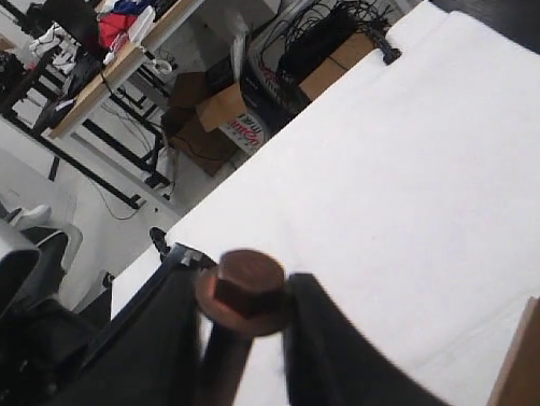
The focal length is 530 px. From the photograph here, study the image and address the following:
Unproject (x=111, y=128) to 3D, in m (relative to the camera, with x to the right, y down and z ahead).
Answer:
(-1.002, -0.468, 3.273)

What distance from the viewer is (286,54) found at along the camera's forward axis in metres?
2.168

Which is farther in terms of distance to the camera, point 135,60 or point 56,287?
point 56,287

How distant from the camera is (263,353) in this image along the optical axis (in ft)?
1.680

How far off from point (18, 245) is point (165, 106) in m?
3.158

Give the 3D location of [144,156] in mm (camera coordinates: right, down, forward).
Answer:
(-733, -270, 3049)

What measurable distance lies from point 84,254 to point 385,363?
9.935ft

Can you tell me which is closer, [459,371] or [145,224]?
[459,371]

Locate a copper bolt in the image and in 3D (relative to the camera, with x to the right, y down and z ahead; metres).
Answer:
(216, 386), at (-0.012, 0.039, 0.117)

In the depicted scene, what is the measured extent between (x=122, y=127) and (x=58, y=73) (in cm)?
94.0

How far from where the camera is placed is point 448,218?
458mm

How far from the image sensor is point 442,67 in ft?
1.868

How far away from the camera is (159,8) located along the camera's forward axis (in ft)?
5.682

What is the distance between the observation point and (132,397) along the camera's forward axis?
72 millimetres

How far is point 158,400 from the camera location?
72 millimetres

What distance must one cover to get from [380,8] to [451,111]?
1904mm

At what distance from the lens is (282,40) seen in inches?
114.84

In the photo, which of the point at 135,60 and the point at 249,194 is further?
the point at 135,60
